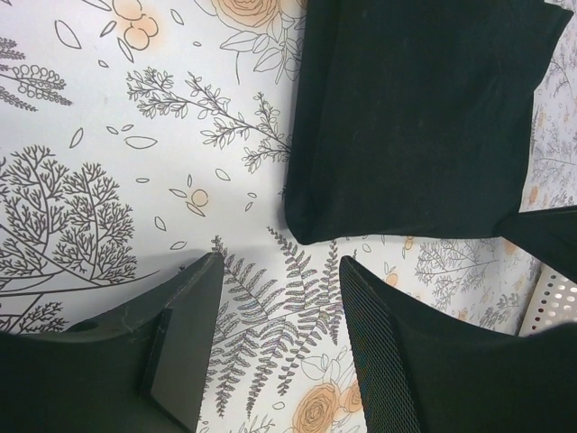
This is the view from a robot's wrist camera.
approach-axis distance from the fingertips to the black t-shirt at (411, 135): 8.9 cm.
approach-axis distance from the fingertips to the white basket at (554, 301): 10.9 cm.
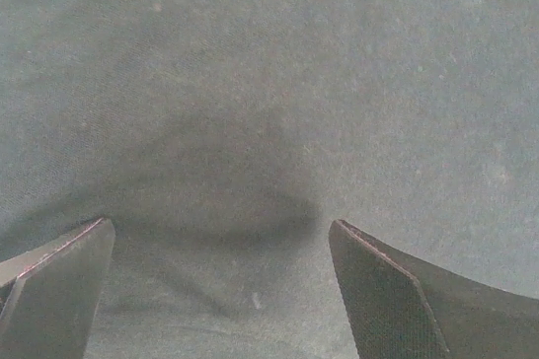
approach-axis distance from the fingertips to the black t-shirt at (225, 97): 3.2 cm.
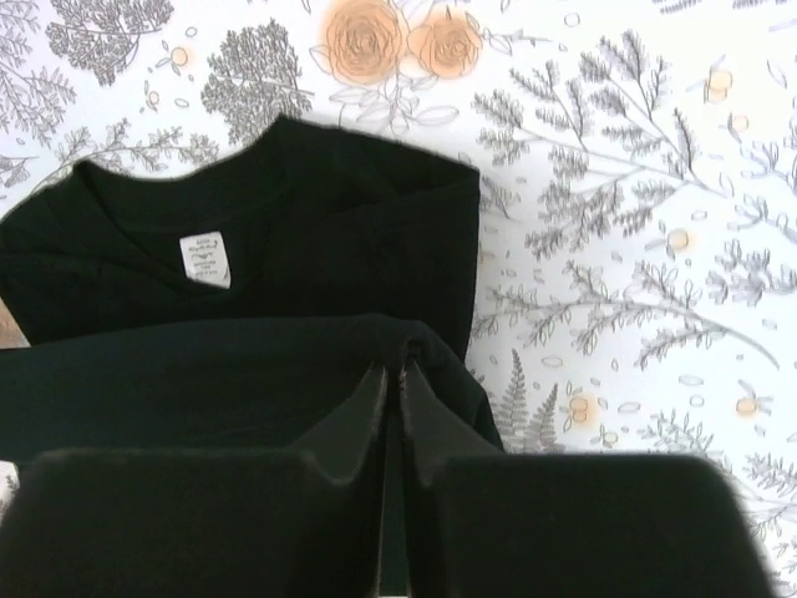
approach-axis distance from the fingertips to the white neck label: 11.1 cm.
